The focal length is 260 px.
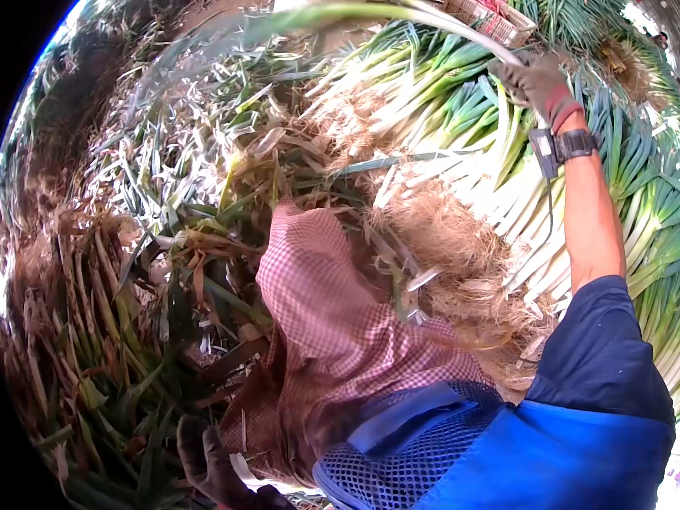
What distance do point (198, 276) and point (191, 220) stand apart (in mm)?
153

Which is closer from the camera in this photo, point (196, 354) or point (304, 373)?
point (304, 373)

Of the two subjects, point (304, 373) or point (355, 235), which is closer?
point (304, 373)

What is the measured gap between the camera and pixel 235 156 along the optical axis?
0.673 metres

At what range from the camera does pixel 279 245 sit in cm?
38.8

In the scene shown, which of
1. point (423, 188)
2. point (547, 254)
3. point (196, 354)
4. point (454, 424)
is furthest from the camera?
point (196, 354)

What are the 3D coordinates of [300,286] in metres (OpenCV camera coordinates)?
(-0.056, 0.044, 0.365)

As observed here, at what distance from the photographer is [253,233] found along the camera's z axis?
2.323ft

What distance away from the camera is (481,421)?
19.3 centimetres

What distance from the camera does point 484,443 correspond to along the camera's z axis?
0.516 ft

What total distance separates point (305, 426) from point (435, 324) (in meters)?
0.347

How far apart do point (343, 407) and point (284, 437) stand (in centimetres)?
16.3

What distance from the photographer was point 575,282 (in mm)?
223

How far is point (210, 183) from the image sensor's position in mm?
672

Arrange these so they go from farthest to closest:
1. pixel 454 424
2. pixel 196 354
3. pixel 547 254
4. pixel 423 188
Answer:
pixel 196 354
pixel 423 188
pixel 547 254
pixel 454 424

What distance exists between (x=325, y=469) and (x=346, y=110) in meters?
0.879

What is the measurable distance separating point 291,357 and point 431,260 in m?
0.412

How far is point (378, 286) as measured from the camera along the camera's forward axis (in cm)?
81.4

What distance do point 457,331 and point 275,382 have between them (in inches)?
21.38

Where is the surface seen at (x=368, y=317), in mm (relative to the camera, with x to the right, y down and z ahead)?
(42, 94, 385)

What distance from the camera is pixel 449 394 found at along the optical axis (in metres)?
0.289

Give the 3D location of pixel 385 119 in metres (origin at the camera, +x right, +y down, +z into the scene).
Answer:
(0.125, -0.423, 0.720)

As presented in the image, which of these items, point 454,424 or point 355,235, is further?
point 355,235
